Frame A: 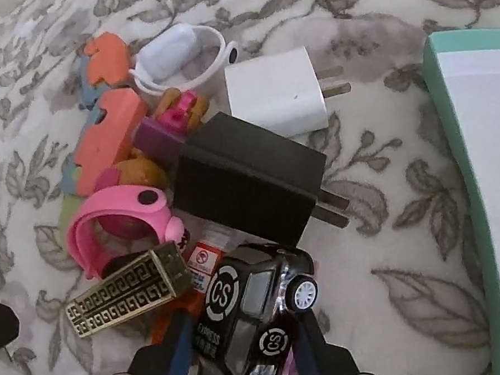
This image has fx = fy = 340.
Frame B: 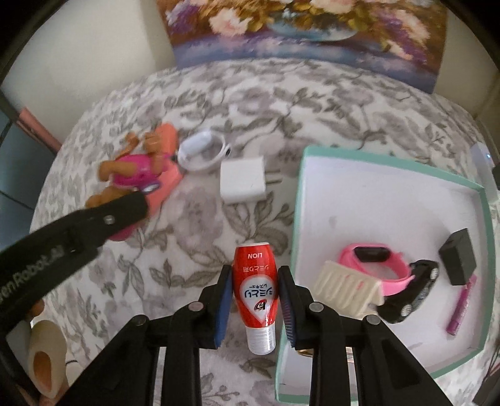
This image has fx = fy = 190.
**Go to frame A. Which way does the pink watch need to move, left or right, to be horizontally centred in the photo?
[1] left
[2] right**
2

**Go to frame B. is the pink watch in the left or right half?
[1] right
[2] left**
1

